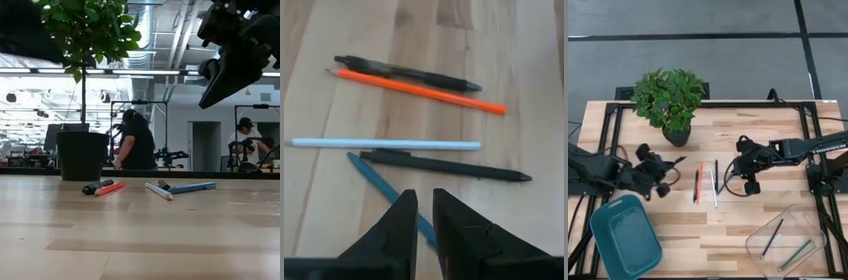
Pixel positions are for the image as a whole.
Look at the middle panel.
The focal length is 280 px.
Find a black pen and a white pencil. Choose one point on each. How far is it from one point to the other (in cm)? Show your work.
Black pen: at (406, 74), depth ≈ 26.8 cm
White pencil: at (384, 144), depth ≈ 24.2 cm
Offset across the image ≈ 7.1 cm
Depth offset = 26.8 - 24.2 = 2.6 cm
Total distance = sqrt(offset across the image^2 + depth offset^2) = sqrt(7.1^2 + 2.6^2) = 7.6 cm
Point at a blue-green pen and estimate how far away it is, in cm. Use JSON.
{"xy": [379, 188], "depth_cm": 22.8}
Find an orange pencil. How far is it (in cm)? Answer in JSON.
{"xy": [419, 90], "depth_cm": 26.2}
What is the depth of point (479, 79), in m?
0.28
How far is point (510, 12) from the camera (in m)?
0.31
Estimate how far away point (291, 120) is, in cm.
24.9
